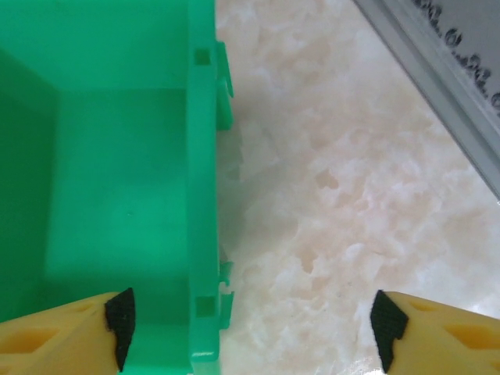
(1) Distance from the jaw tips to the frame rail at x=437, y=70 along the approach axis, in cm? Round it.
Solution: 14 centimetres.
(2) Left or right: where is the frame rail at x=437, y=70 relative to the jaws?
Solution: Right.
